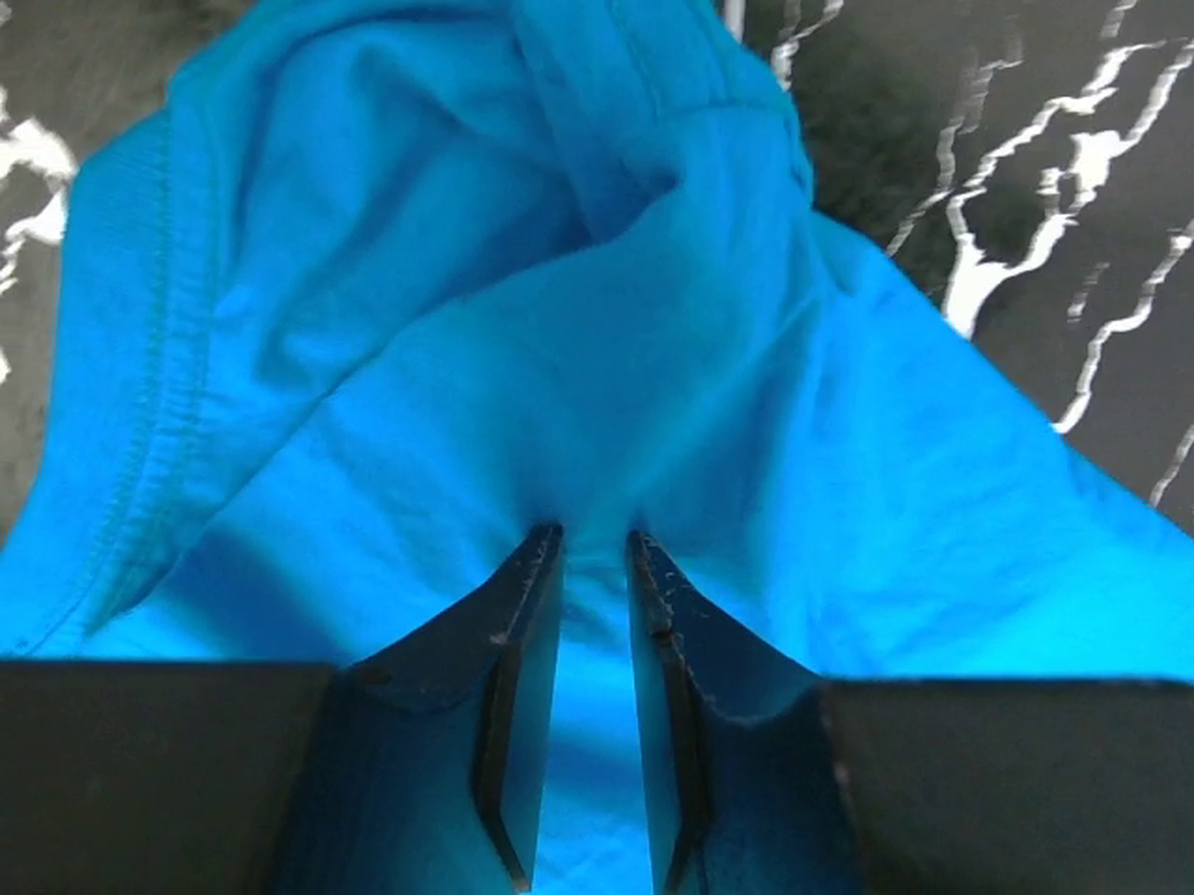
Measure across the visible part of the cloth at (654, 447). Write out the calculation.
Physical size ≈ 19.0 cm
Edges: (47, 447), (1066, 447)
Apparent size = 1066 − 47 = 1019 px
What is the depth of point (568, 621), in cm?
15.3
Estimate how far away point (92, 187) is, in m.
0.105
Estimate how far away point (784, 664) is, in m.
0.080
